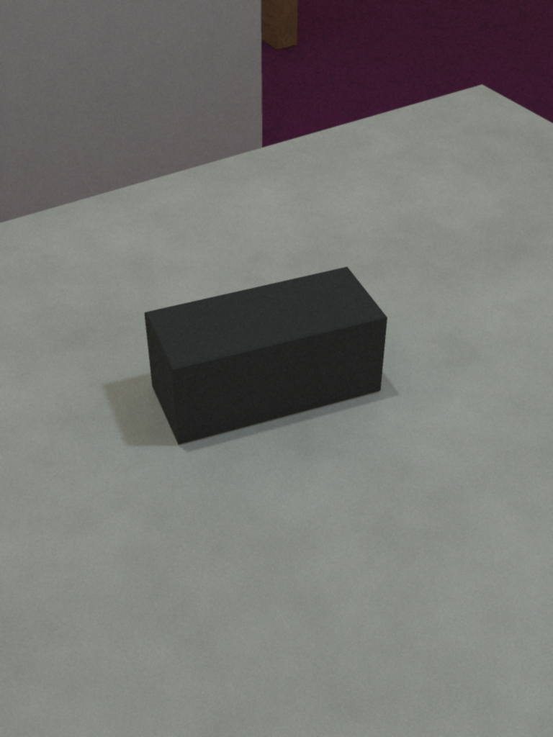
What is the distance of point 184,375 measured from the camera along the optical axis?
1.424 ft

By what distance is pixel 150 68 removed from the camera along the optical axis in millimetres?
1522

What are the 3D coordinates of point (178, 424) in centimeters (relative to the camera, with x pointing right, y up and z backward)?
(-4.5, -2.6, -45.1)

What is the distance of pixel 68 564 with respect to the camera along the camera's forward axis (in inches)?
15.99

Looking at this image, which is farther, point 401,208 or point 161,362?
point 401,208

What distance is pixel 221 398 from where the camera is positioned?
1.479ft

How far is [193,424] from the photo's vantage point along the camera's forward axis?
17.90 inches

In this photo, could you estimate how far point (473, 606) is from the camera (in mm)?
390

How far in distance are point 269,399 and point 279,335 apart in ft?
0.111

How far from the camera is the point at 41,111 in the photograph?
1.466 metres

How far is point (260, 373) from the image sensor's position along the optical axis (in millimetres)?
450

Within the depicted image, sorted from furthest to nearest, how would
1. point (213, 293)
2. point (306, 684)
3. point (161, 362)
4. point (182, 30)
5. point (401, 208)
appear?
point (182, 30) > point (401, 208) > point (213, 293) > point (161, 362) > point (306, 684)

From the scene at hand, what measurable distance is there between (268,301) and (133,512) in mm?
118

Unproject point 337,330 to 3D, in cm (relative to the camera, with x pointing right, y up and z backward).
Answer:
(2.8, 1.7, -45.2)

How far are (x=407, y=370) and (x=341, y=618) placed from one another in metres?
0.157

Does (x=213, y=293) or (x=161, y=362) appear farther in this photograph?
(x=213, y=293)

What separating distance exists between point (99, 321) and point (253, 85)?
1.197 m
